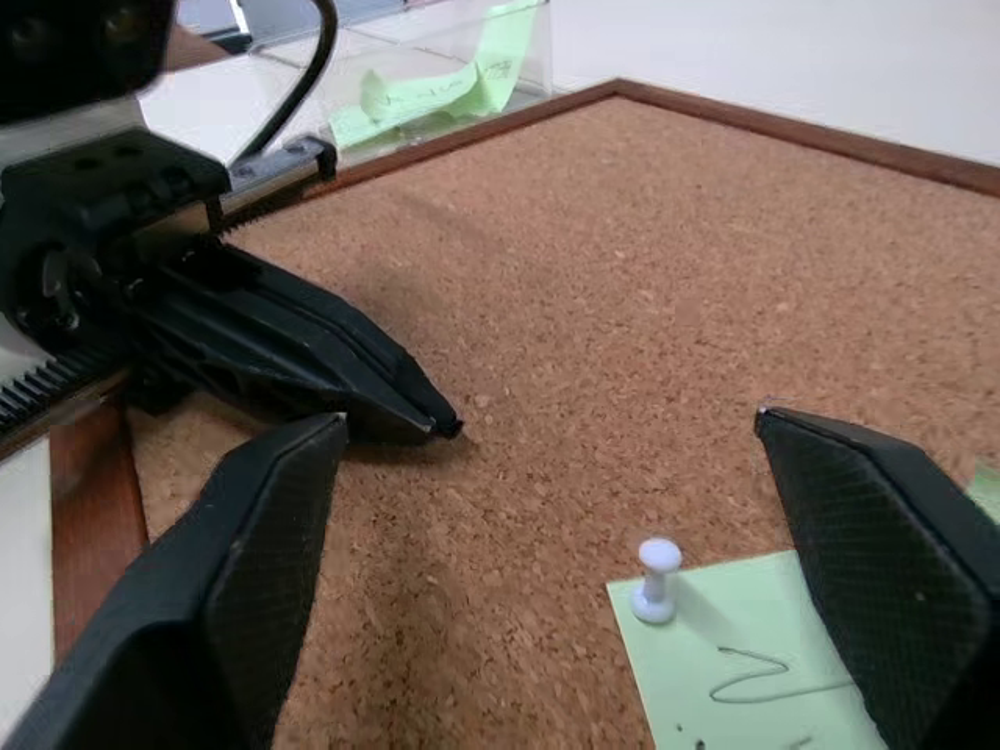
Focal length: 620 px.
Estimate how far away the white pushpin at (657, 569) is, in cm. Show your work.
Physical size ≈ 1.5 cm
Endpoints: (651, 622), (662, 538)
Size in pixels = √((662 - 651)² + (622 - 538)²) = 85 px
Depth = focal length · physical size / size in pixels = 620 · 1.5 / 85 = 10.9 cm
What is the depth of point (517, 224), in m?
0.225
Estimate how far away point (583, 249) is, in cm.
20.5
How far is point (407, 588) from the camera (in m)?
0.116
